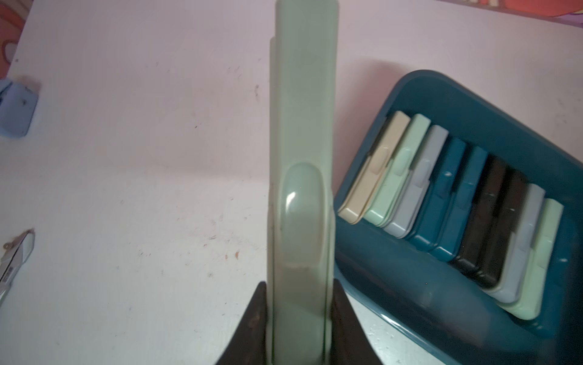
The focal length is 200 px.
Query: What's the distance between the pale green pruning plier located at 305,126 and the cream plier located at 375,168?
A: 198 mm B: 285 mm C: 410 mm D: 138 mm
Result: A
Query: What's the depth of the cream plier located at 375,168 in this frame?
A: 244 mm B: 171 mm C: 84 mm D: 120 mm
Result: A
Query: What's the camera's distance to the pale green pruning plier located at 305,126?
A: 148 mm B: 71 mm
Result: B
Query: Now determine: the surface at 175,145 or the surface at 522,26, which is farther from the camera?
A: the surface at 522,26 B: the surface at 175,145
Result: A
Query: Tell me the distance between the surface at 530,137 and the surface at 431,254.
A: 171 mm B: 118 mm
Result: A
